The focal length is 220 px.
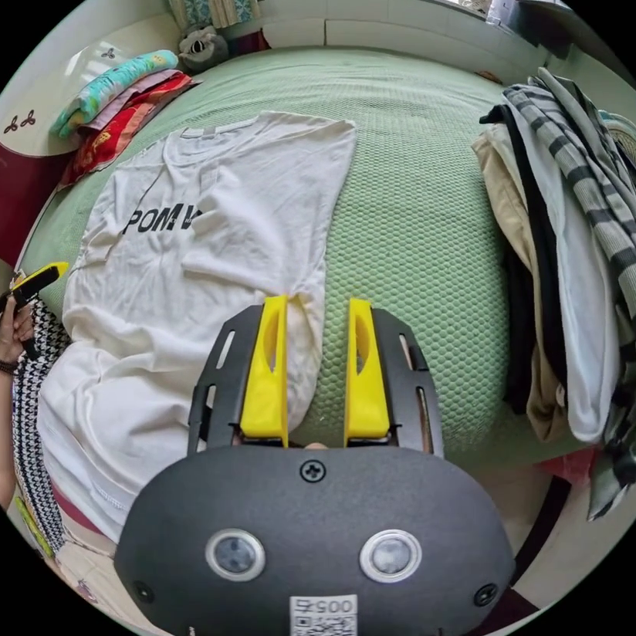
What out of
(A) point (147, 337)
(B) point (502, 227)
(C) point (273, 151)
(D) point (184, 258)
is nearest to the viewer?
(B) point (502, 227)

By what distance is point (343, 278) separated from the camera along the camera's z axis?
19.5 cm

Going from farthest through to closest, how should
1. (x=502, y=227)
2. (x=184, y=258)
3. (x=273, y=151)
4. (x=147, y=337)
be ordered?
(x=273, y=151) > (x=184, y=258) > (x=147, y=337) > (x=502, y=227)

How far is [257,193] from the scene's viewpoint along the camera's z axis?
0.777 ft

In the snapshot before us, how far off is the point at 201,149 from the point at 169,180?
0.083 m

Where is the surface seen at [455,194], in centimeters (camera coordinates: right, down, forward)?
(16.7, -14.7, 20.2)

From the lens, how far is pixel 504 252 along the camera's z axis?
0.582 ft

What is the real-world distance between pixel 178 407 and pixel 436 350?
0.798 feet

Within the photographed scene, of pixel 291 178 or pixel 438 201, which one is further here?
pixel 291 178

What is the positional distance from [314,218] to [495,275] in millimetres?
202

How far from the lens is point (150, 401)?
174 millimetres

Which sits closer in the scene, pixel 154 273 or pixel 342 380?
pixel 342 380

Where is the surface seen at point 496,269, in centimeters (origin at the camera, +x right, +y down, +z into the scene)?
(18.7, -4.8, 17.6)

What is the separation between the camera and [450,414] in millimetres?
157

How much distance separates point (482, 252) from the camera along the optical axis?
18.3cm

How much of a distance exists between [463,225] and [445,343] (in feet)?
0.444

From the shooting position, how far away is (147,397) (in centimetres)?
17.7

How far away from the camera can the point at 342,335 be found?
180 millimetres

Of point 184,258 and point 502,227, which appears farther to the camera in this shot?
point 184,258

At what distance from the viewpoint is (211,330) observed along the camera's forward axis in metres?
0.193

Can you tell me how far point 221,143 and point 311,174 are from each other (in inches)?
8.17

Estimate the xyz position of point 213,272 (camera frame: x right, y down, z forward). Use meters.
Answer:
(-0.111, -0.048, 0.211)

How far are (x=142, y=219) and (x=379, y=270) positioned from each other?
0.362m
